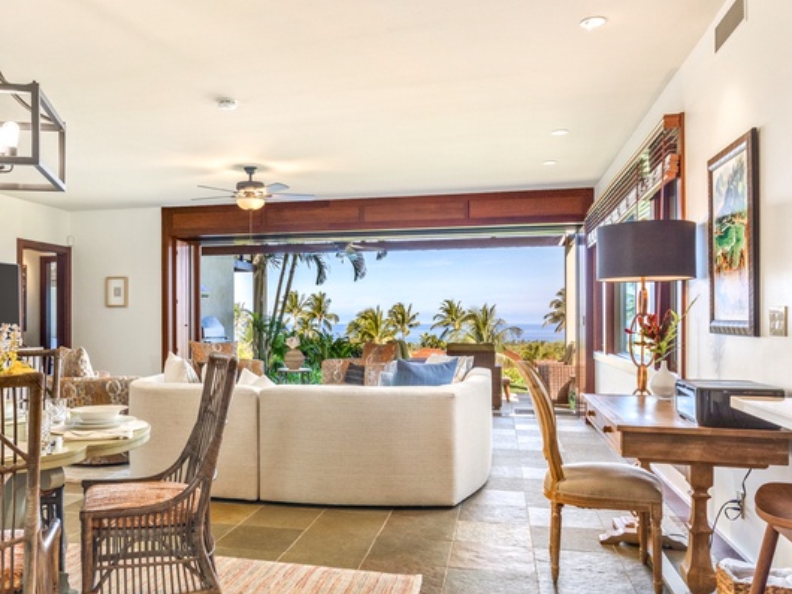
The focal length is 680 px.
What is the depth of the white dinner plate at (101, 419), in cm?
266.0
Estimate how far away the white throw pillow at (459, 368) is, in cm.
499.0
